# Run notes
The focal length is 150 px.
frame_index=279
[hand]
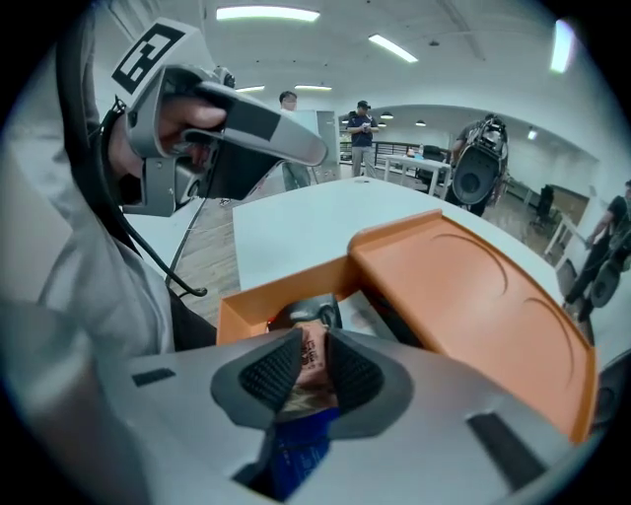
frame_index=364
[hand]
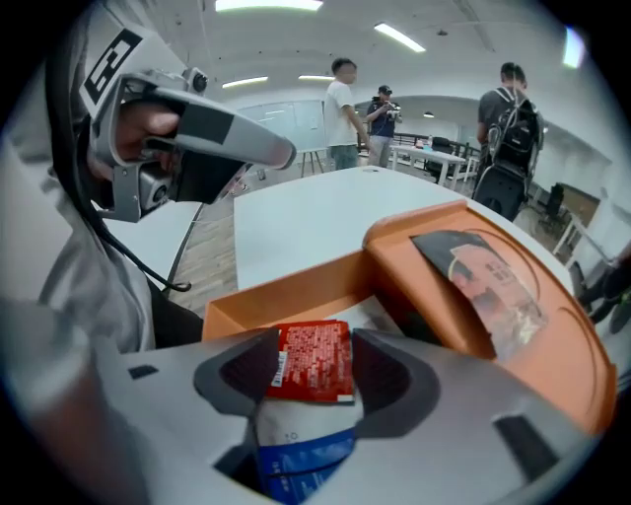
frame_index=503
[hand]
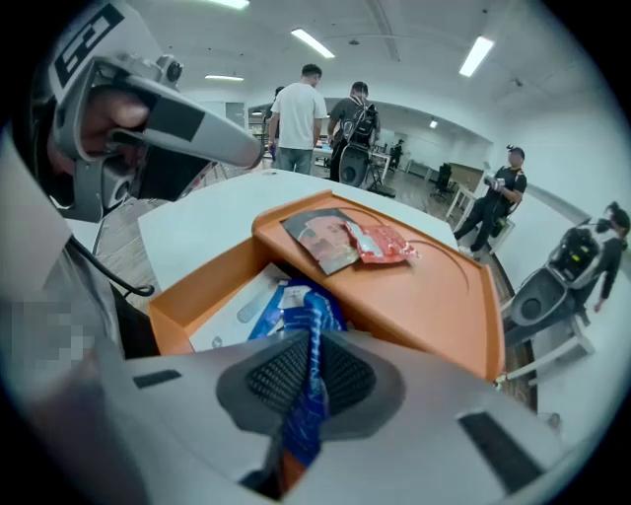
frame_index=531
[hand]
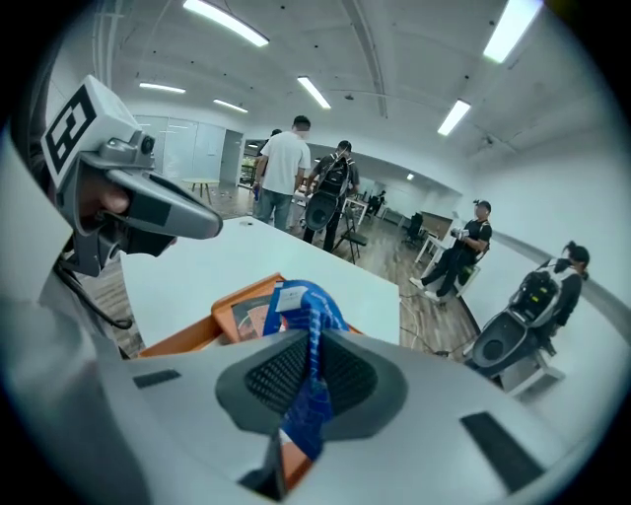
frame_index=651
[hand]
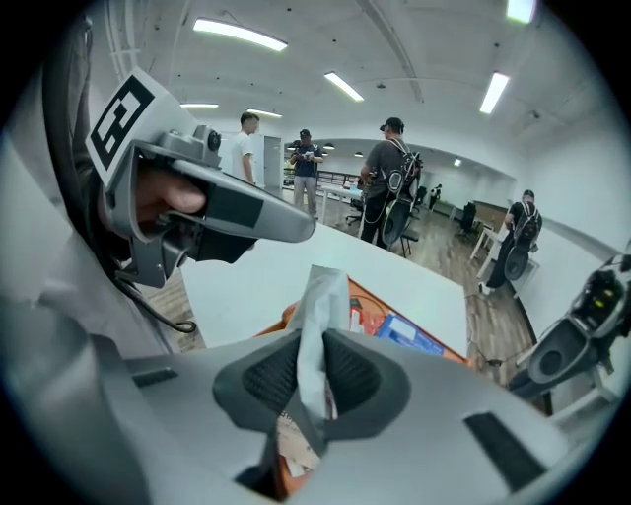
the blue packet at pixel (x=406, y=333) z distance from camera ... 6.3 inches
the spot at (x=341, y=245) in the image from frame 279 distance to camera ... 9.4 inches
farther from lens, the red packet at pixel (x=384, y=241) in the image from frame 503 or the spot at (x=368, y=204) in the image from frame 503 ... The spot at (x=368, y=204) in the image from frame 503
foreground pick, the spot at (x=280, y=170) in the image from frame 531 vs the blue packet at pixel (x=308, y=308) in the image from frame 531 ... The blue packet at pixel (x=308, y=308) in the image from frame 531
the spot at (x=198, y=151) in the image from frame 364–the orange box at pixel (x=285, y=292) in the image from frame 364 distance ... 4.3 inches
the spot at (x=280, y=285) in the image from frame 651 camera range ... 13.1 inches
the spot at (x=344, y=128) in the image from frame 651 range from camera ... 140.7 inches
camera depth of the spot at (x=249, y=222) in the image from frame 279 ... 13.6 inches
